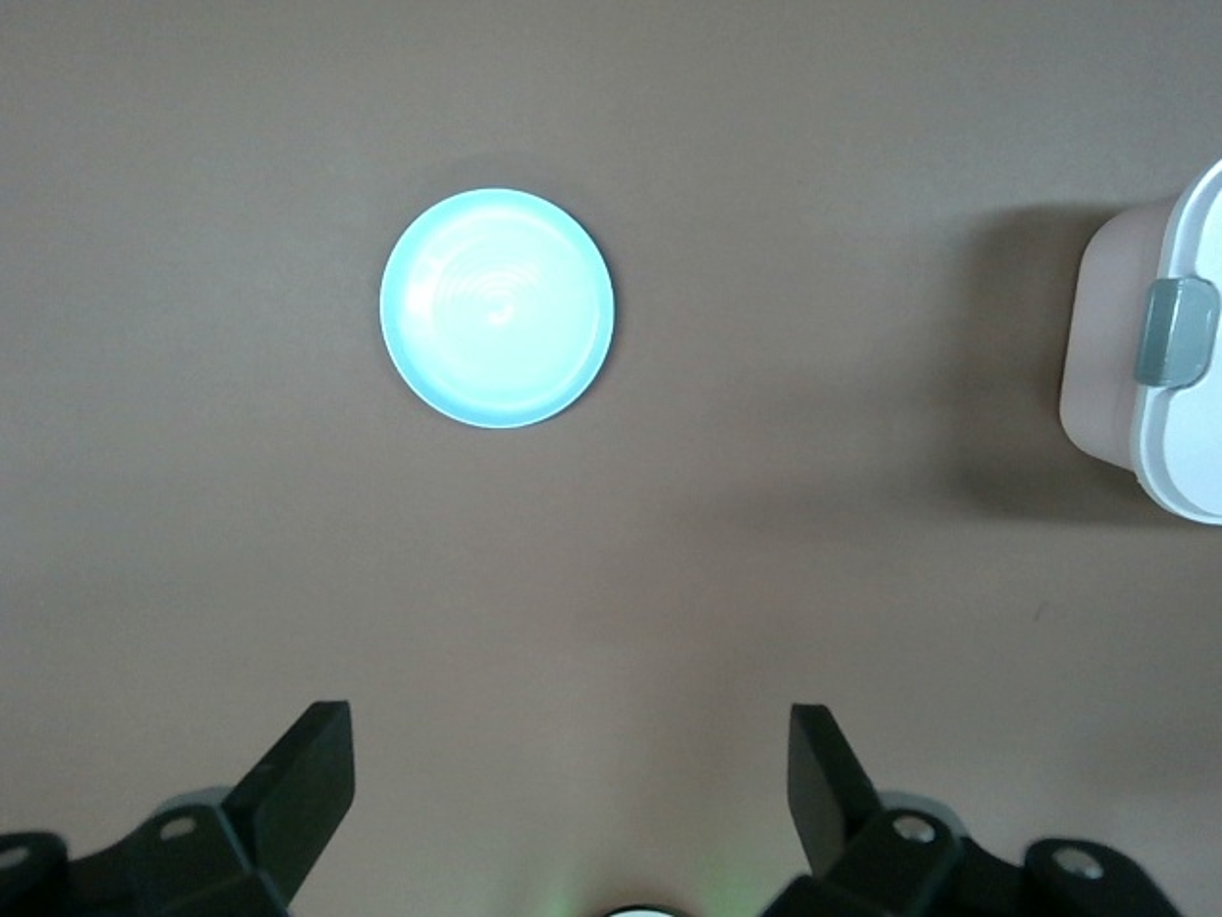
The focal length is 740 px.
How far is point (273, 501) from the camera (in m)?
0.63
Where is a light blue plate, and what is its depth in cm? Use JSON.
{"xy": [499, 304], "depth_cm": 59.2}
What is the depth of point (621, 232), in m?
0.59
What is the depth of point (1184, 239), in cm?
44.2
